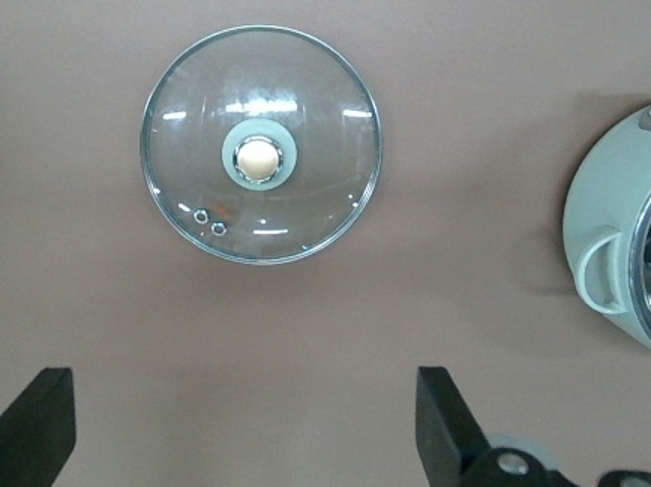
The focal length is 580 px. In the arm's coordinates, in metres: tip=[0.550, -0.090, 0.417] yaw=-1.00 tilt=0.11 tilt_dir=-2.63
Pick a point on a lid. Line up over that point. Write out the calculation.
Lid: pixel (260, 146)
Spot straight below the gripper: (274, 148)
Error right in the picture ~ -0.013 m
Error up in the picture ~ 0.002 m
Picture right, in the arm's axes = (cos(yaw), sin(yaw)) = (cos(-1.00), sin(-1.00)) = (0.540, -0.841)
Picture up, in the arm's axes = (-sin(yaw), cos(yaw)) = (0.841, 0.540)
Move = error right * picture right + error up * picture up = -0.013 * (0.540, -0.841) + 0.002 * (0.841, 0.540) = (-0.005, 0.012) m
Goal = tip + move = (0.550, -0.090) + (-0.005, 0.012) = (0.545, -0.078) m
Length of the move = sqrt((-0.005)**2 + 0.012**2) = 0.013 m
Already lined up (within 0.02 m)? 0.013 < 0.02, so yes
